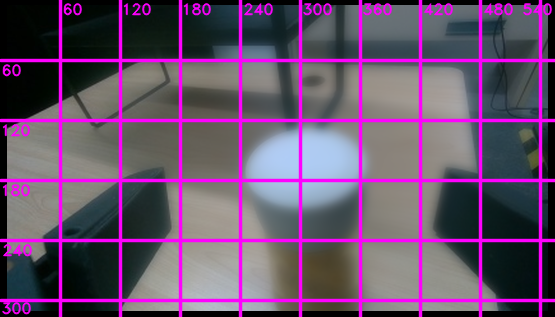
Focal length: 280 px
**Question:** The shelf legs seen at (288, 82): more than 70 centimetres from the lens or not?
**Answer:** No.

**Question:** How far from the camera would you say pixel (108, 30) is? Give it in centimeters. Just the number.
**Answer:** 45.1

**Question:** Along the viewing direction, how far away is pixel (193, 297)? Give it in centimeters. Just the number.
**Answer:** 28.6

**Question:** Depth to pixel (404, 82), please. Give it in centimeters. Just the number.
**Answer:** 59.5

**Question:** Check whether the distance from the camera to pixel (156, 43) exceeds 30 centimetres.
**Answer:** Yes.

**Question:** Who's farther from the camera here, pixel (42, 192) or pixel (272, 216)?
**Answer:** pixel (42, 192)

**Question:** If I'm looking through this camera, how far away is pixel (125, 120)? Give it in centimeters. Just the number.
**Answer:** 63.7

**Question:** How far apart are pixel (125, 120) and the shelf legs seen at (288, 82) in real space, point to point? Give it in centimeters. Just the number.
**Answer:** 46.8

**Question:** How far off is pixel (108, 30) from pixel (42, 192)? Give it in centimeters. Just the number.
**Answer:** 29.3

